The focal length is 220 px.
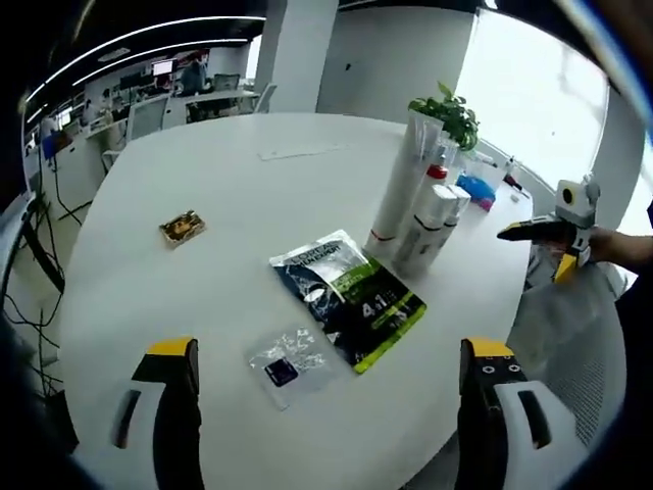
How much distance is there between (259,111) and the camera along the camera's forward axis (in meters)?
1.591

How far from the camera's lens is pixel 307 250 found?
0.879ft

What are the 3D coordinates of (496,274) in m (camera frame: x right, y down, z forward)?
(0.303, 0.054, 0.306)

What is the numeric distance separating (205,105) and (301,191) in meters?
2.981

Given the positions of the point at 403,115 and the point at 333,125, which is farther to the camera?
the point at 403,115

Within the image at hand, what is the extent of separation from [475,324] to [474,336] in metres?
0.021

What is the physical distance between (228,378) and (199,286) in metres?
0.106

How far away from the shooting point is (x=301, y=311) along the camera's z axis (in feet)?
0.678

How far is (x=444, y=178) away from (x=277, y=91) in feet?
9.360

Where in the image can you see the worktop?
[152,163]

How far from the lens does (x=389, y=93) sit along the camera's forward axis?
7.554 ft

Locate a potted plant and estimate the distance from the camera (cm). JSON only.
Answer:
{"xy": [446, 110], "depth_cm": 75.8}

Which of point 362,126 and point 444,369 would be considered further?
point 362,126

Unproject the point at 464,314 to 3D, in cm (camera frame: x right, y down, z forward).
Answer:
(17.6, 9.3, 23.3)

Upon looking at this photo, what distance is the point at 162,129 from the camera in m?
1.169

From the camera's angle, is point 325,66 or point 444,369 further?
point 325,66

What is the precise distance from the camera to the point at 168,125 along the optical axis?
53.99 inches

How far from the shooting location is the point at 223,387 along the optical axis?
13.6cm

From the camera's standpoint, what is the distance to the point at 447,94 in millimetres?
776
